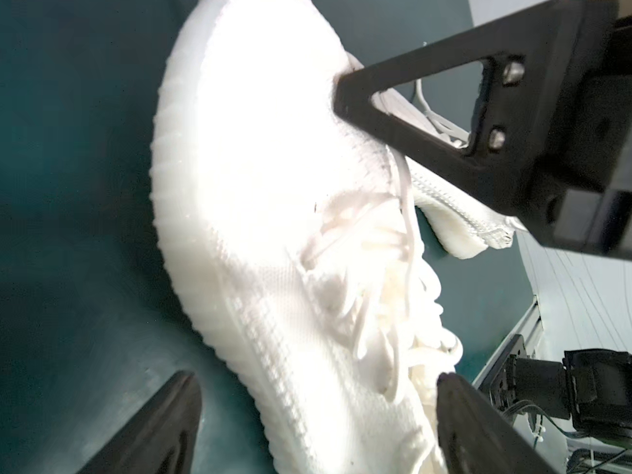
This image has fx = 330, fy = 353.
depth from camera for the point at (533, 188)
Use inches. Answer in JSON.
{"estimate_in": 4.3}
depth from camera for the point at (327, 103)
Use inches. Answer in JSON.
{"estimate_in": 5.5}
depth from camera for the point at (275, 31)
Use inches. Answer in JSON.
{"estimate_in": 4.8}
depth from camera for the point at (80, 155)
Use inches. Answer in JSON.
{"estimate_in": 4.9}
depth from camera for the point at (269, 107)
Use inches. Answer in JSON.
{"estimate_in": 4.8}
